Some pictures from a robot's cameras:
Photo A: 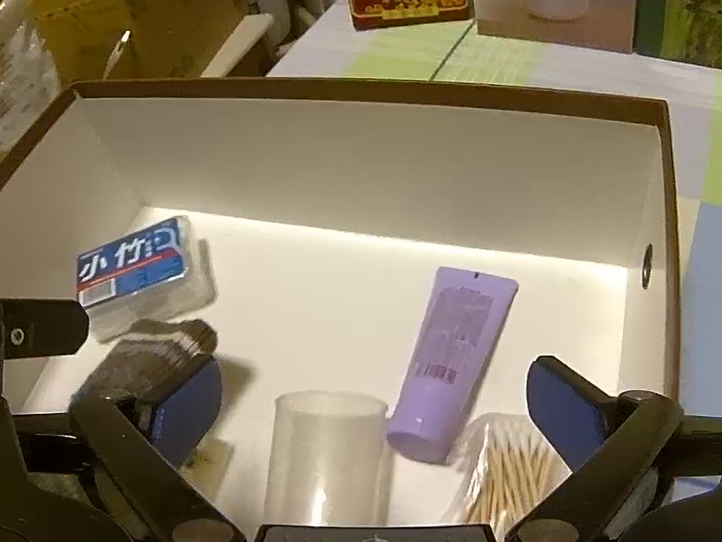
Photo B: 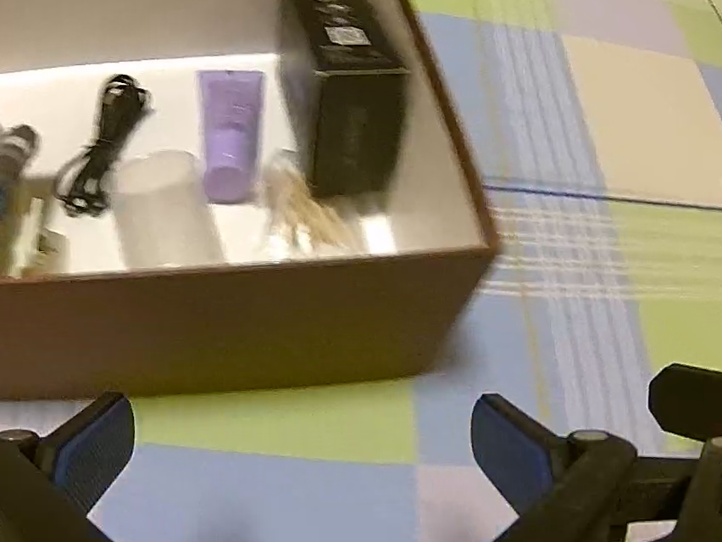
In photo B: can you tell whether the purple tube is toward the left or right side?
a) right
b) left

b

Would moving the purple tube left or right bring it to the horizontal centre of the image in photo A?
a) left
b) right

a

